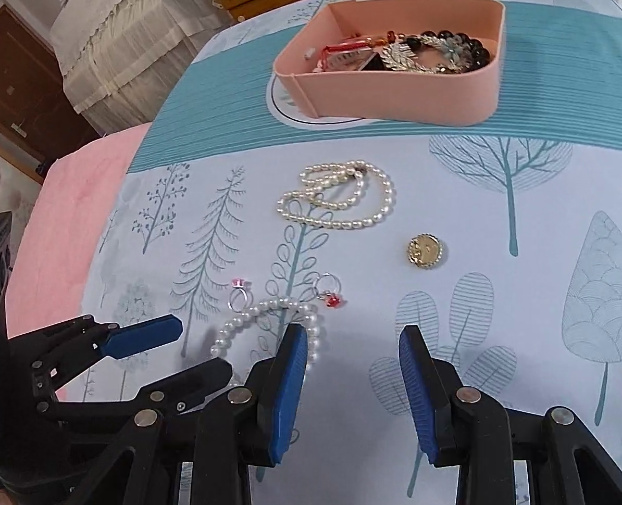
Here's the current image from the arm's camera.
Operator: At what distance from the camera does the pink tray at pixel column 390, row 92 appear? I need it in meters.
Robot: 0.193
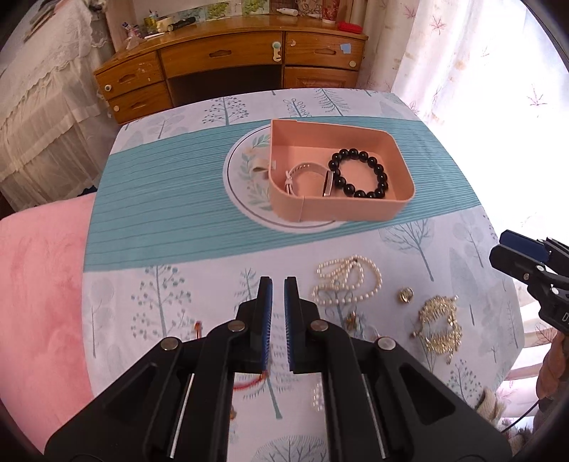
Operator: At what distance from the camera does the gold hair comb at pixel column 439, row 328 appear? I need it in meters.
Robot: 0.189
